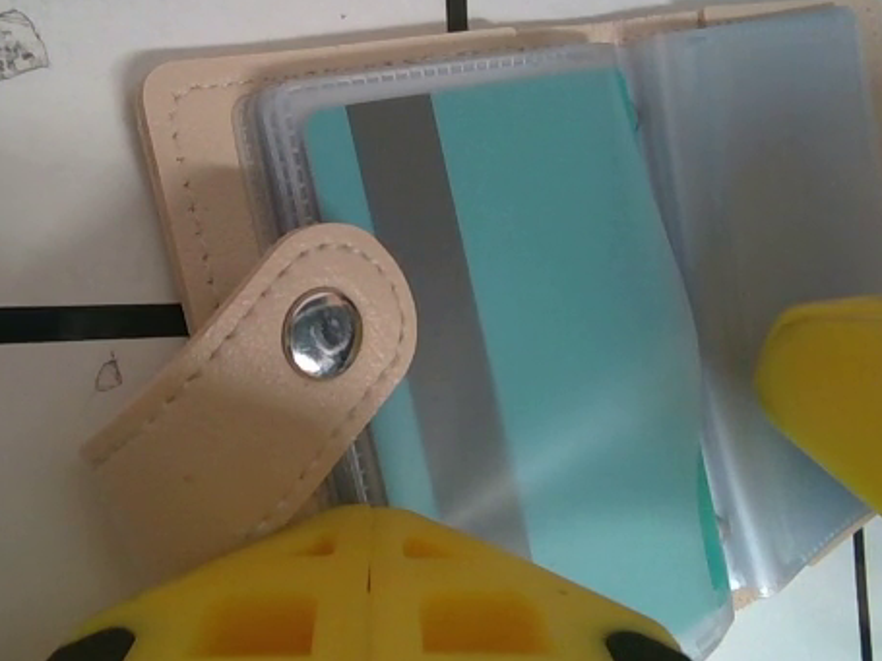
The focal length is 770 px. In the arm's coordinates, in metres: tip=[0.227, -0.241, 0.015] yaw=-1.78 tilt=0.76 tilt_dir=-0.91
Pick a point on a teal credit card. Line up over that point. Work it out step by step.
Teal credit card: at (541, 425)
Spot straight below the gripper: (337, 531)
Gap right in the image ≈ 0.025 m
Gap up in the image ≈ 0.013 m
Image right, in the arm's axes = (cos(yaw), sin(yaw)) = (cos(-1.78), sin(-1.78)) = (-0.208, -0.978)
Image up, in the arm's axes = (-sin(yaw), cos(yaw)) = (0.978, -0.208)
Move = gap right · image right + gap up · image up = 0.025 · (-0.208, -0.978) + 0.013 · (0.978, -0.208) = (0.008, -0.027) m
New position = tip + move = (0.227, -0.241) + (0.008, -0.027) = (0.235, -0.268) m
Length of the move = √(0.008² + (-0.027)²) = 0.028 m
Lined up before the move (within 0.02 m)? 0.028 ≥ 0.02, so no
